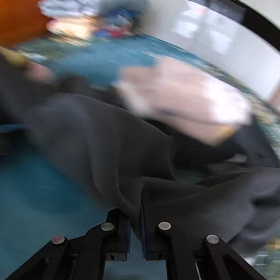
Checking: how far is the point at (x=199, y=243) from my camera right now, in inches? I'd say 2.3 in.
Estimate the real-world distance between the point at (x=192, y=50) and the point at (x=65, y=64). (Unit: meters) Roughly 1.428 m in a straight line.
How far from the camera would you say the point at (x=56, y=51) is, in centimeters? Its depth is about 59.4 cm.
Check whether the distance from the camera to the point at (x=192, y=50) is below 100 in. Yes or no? yes
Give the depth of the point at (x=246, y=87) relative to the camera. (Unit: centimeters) It's roughly 105.4 cm from the lens.
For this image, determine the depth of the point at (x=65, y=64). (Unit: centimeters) Its depth is about 49.3 cm.
